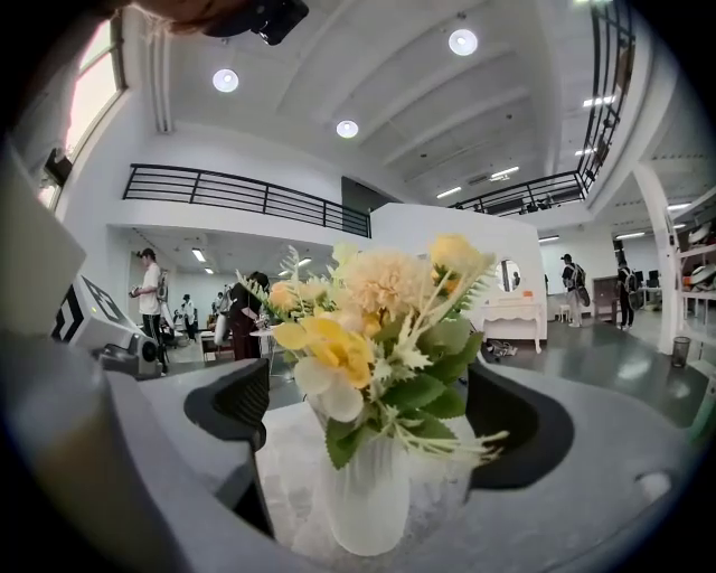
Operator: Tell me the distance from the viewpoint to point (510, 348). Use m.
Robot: Approx. 2.072 meters.
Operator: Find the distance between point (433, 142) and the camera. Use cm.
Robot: Approx. 456.1 centimeters.
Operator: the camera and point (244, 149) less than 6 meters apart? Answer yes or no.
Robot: Yes.
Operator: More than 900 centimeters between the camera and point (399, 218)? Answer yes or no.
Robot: No.
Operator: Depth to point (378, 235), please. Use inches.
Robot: Approx. 182.0 inches.
